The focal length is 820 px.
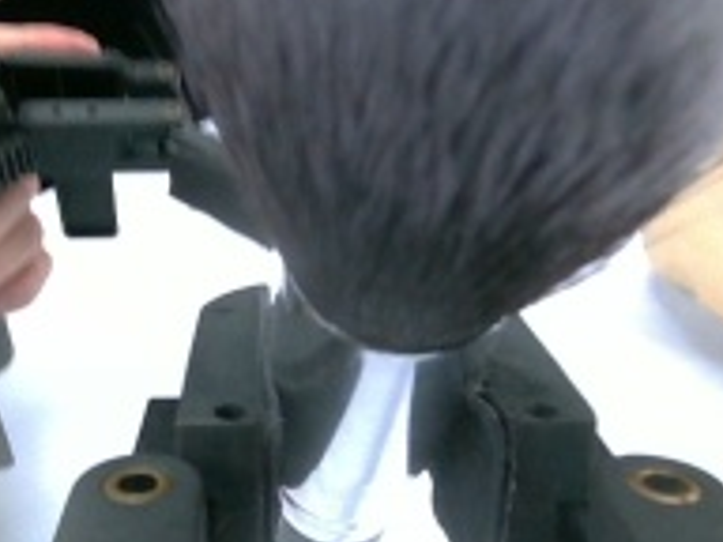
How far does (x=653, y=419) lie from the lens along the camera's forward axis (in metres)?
0.265

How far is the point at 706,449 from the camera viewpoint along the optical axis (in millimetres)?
252

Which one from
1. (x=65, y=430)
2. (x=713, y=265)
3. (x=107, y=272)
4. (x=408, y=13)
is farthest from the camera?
(x=107, y=272)

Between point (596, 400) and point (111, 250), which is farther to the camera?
point (111, 250)

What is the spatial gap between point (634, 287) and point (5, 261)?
0.221m

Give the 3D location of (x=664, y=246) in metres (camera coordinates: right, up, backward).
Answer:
(0.103, 0.008, -0.293)

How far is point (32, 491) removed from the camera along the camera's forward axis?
0.302m

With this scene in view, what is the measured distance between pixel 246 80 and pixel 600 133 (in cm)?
2.4

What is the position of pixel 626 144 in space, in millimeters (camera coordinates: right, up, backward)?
(17, 8, -56)

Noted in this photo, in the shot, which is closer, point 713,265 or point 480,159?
point 480,159

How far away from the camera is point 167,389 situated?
328 millimetres

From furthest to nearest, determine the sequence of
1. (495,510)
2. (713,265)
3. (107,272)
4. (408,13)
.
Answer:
(107,272)
(713,265)
(495,510)
(408,13)

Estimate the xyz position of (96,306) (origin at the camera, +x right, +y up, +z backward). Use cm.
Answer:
(-12.9, -1.7, -38.7)

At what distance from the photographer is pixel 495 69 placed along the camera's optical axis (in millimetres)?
54

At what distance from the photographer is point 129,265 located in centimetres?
40.8

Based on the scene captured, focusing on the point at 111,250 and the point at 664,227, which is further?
the point at 111,250

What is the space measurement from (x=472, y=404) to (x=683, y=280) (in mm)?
231

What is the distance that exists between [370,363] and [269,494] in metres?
0.016

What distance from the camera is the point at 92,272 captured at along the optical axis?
0.411 metres

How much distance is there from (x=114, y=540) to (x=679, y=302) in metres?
0.273

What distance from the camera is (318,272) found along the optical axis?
6.7cm

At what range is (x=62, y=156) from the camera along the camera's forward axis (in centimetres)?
23.1

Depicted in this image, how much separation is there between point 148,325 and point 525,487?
0.310 meters
